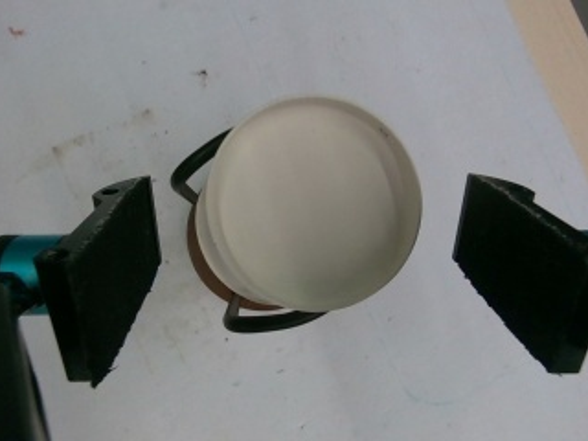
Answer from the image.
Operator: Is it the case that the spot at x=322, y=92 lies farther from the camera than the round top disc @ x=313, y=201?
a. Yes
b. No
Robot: a
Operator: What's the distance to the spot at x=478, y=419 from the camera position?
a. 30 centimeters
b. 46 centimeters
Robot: a
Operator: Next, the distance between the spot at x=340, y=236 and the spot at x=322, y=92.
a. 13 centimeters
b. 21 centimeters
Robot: b
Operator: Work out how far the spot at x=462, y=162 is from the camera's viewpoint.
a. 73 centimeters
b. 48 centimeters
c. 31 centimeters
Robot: c
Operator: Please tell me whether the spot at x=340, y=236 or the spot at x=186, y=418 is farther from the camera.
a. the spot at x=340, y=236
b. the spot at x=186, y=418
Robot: b
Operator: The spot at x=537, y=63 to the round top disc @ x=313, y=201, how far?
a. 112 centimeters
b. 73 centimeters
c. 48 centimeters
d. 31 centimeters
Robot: d
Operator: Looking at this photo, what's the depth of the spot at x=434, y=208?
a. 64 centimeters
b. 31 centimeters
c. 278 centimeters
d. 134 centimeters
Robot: b
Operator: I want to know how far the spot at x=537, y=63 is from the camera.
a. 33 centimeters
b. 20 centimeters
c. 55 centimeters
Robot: a
